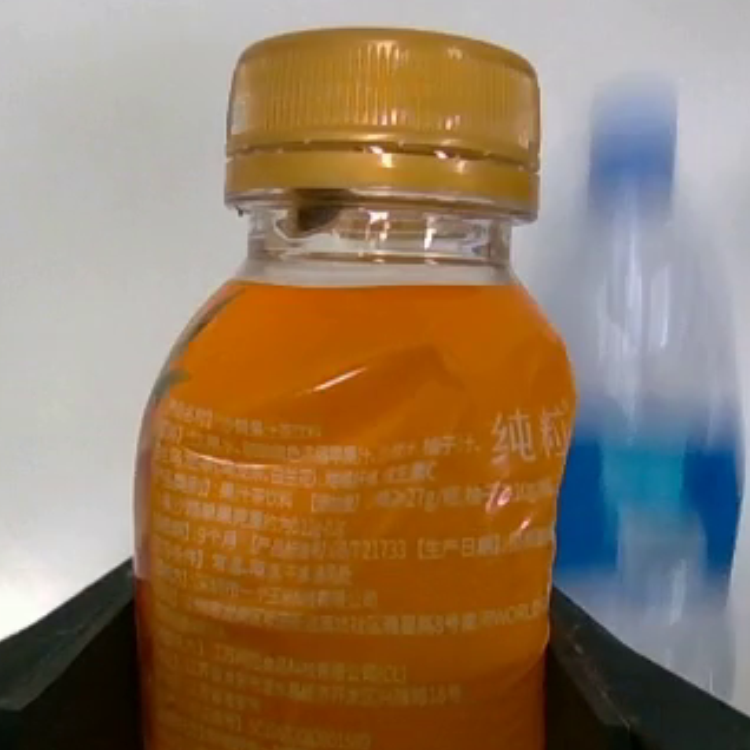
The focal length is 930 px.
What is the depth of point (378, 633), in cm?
9.9
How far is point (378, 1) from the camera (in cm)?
34.2
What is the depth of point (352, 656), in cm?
9.9
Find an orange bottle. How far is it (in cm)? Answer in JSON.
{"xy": [343, 428], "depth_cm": 9.7}
